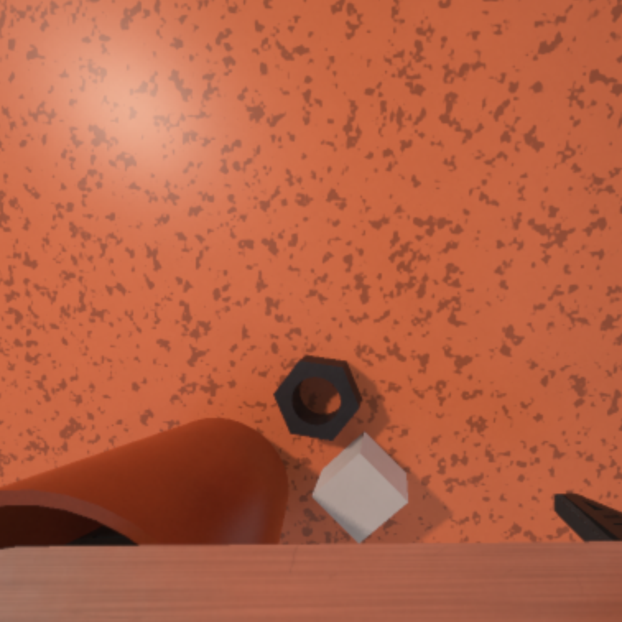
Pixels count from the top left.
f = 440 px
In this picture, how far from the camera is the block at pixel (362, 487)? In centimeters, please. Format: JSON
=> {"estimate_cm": 13.5}
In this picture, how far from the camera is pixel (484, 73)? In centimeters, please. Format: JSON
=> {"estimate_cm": 14.5}
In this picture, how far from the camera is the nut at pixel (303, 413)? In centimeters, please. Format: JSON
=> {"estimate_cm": 15.2}
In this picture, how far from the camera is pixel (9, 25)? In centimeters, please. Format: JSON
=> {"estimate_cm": 17.4}
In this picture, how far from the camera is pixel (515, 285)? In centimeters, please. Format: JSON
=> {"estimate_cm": 14.5}
